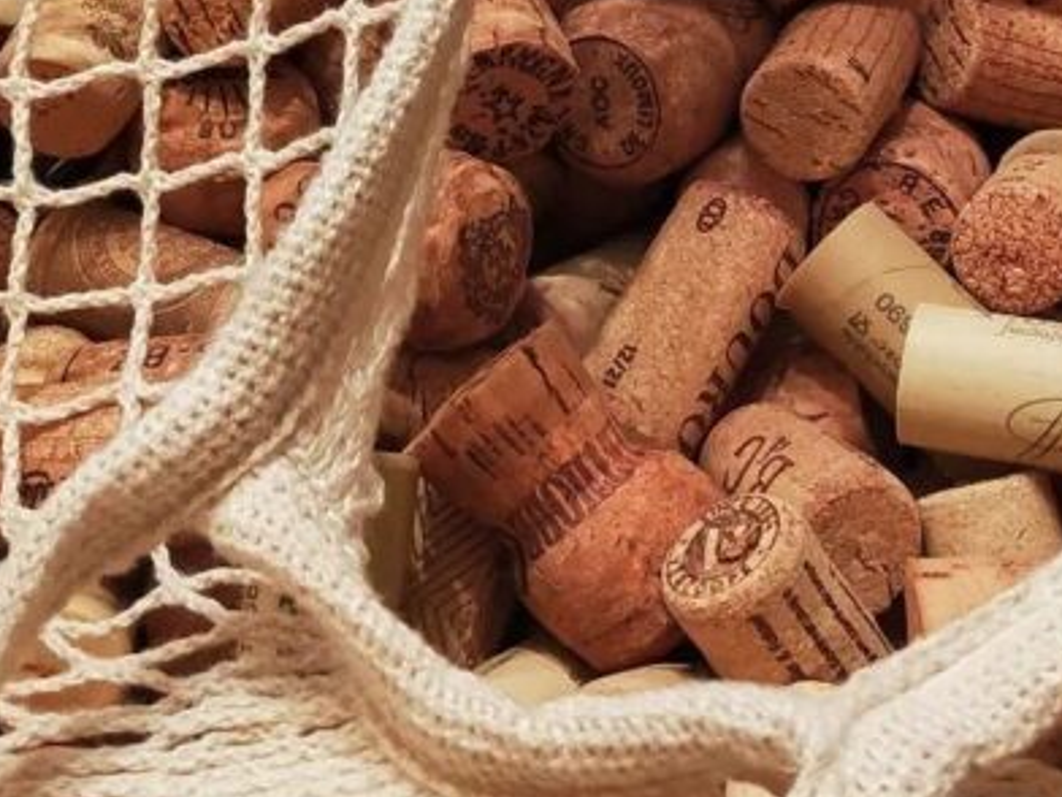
The span of the cylindrical cork at (567,500) along its longest direction is 44mm.
A grasp on the cylindrical cork at (567,500) requires a jaw opening of about 25mm.
